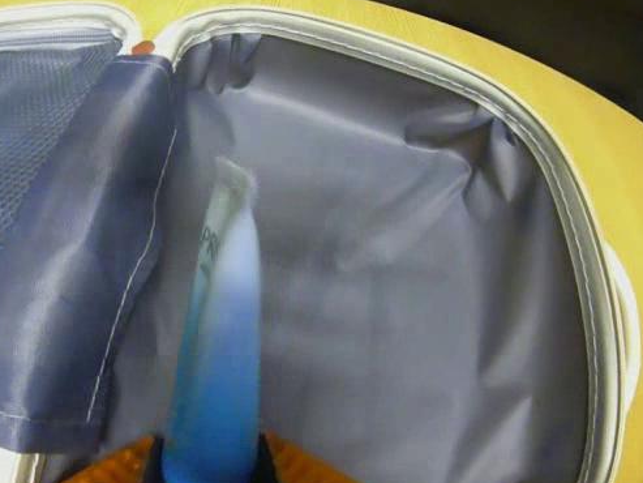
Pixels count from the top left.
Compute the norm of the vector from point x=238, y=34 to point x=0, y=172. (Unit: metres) 0.137 m.
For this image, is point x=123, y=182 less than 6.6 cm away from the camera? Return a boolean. False
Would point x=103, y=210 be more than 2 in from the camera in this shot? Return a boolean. True
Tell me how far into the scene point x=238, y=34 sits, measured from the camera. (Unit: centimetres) 18.4 cm.
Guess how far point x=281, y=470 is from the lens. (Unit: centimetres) 10.5 cm.
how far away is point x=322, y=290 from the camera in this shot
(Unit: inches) 7.1 in.
